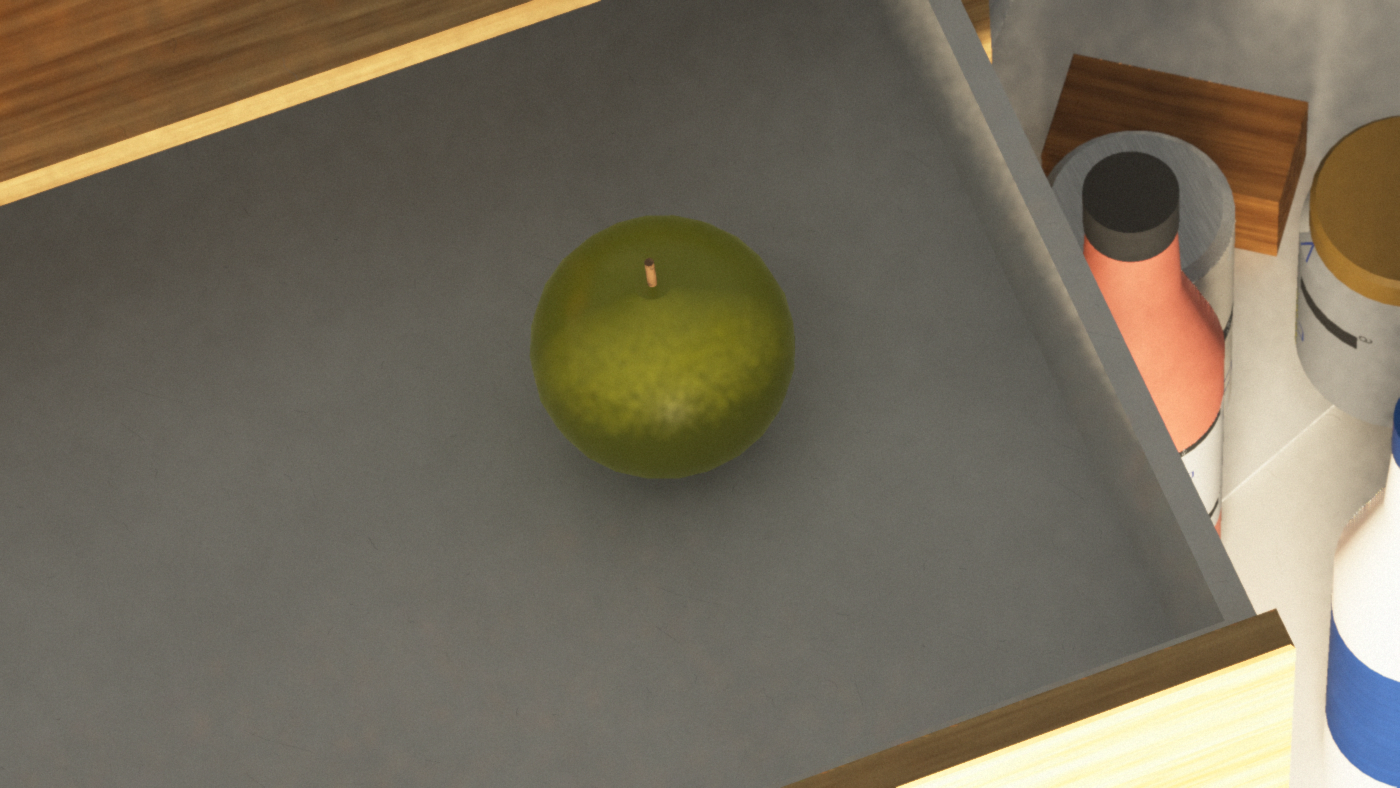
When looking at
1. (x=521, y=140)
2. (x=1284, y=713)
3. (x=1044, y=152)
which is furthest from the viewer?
(x=1044, y=152)

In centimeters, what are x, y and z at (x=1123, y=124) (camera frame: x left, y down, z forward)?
(-15.1, -9.6, 183.1)

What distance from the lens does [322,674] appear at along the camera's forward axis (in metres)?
1.350

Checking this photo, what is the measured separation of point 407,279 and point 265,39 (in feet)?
0.312

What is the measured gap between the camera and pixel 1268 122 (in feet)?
5.994

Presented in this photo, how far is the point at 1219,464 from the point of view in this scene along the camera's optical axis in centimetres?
171.0

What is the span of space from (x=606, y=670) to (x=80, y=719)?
5.47 inches

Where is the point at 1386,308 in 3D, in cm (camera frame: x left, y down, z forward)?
(-23.2, -2.9, 173.5)

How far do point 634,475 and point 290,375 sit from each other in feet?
0.356

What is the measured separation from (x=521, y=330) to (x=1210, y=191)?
0.385 metres

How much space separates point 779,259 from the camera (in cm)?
140.5

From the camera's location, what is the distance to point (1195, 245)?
67.00 inches

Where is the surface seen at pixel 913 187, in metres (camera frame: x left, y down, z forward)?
(-0.059, -0.057, 1.414)

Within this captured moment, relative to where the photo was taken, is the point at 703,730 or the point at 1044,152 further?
the point at 1044,152

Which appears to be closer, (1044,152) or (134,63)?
(134,63)

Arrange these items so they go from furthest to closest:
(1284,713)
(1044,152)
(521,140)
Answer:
1. (1044,152)
2. (521,140)
3. (1284,713)

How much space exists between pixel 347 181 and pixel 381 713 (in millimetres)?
167

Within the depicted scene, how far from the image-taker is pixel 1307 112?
1.834m

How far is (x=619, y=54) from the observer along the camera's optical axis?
144.4 centimetres

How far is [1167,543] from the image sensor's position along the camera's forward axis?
1305mm

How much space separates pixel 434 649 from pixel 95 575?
0.095m

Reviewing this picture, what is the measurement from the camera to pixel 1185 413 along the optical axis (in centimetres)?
165.2

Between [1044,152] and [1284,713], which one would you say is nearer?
[1284,713]
